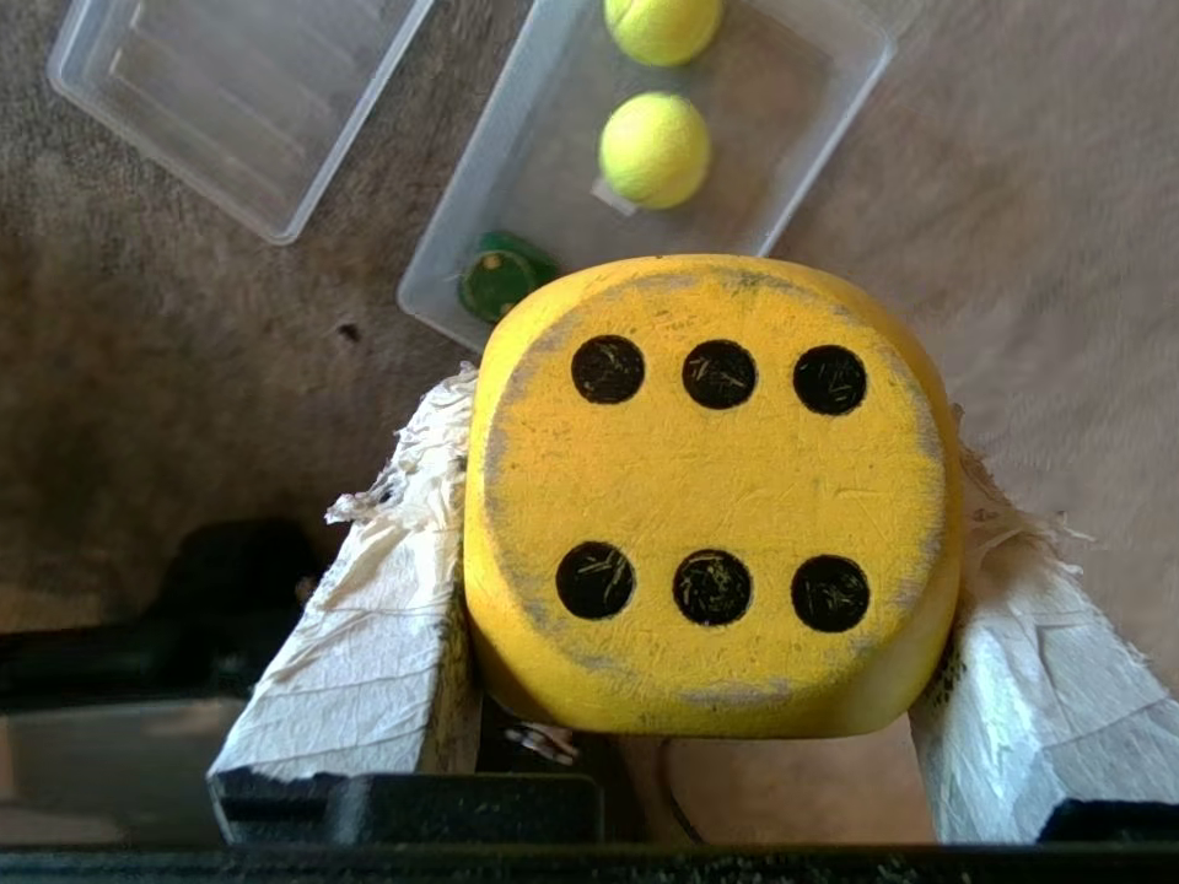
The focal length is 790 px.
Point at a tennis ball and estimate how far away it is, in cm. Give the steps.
Location: (652, 136)
Edges: (655, 92), (655, 208)
Span in the image = 208 - 92 = 116 px
Actual span: about 6.5 cm
Depth = focal length * actual span / span in the image = 790 * 6.5 / 116 = 44.3 cm
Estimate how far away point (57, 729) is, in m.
0.387
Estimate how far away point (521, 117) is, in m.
0.511
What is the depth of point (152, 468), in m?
0.628
